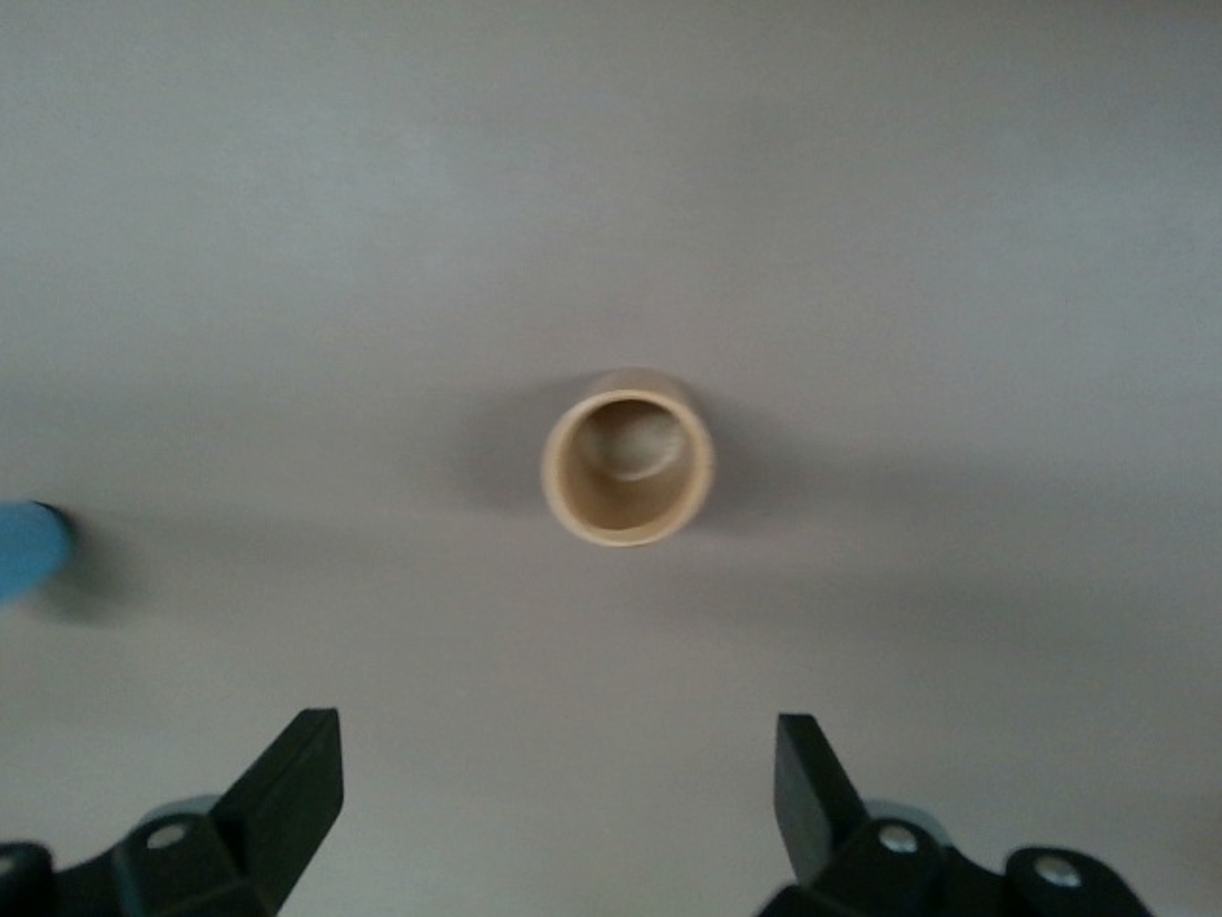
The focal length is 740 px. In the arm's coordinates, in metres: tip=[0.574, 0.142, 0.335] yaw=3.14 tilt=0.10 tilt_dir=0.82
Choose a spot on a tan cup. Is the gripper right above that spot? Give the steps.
Tan cup: at (631, 449)
Going straight down, the gripper lands at: (629, 455)
Error right in the image ≈ 0.002 m
Error up in the image ≈ 0.004 m
Image right, in the arm's axes = (cos(yaw), sin(yaw)) = (cos(3.14), sin(3.14)) = (-1.000, 0.002)
Image up, in the arm's axes = (-sin(yaw), cos(yaw)) = (-0.002, -1.000)
Move = error right · image right + error up · image up = 0.002 · (-1.000, 0.002) + 0.004 · (-0.002, -1.000) = (-0.002, -0.004) m
Goal = tip + move = (0.574, 0.142) + (-0.002, -0.004) = (0.572, 0.138) m
Length of the move = √((-0.002)² + (-0.004)²) = 0.004 m
Lined up (within 0.02 m)? 0.004 < 0.02, so yes
